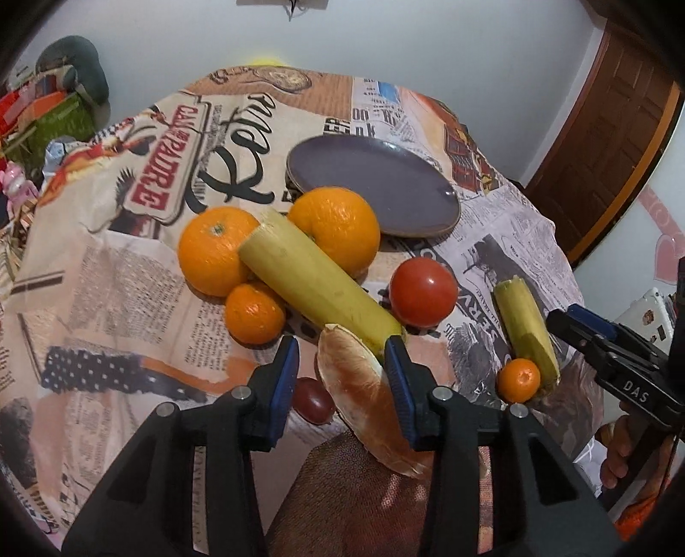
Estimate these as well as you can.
nearer the camera, the spot at pixel (344, 436) or the spot at pixel (500, 274) ... spot at pixel (344, 436)
depth reading for the spot at pixel (379, 435) (centimeters) ... 11
shallower of the spot at pixel (391, 114) and the spot at pixel (141, 414) ... spot at pixel (141, 414)
